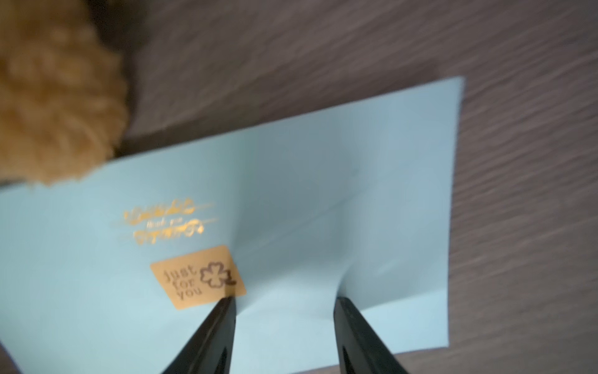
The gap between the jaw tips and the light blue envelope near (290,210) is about 4.4 cm.
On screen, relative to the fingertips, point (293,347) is lower.
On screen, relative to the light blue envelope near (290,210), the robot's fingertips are lower.
